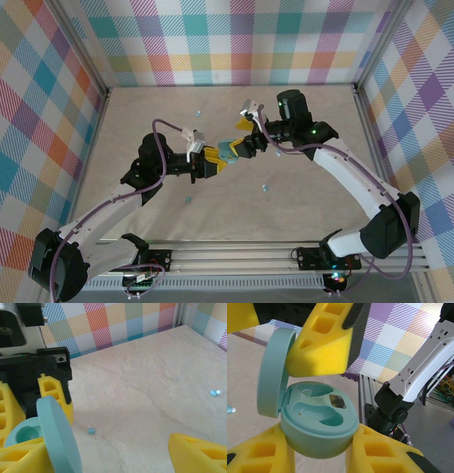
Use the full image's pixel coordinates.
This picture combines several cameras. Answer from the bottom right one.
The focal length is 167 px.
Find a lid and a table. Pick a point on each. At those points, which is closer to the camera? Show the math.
Lid: at (274, 374), depth ≈ 6.4 cm
Table: at (228, 439), depth ≈ 34.5 cm
Depths: 6.4 < 34.5
Closer to the camera: lid
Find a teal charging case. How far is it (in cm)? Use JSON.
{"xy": [318, 426], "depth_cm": 6.8}
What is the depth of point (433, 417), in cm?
66.2
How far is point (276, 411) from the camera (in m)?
0.07
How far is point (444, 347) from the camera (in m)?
0.34
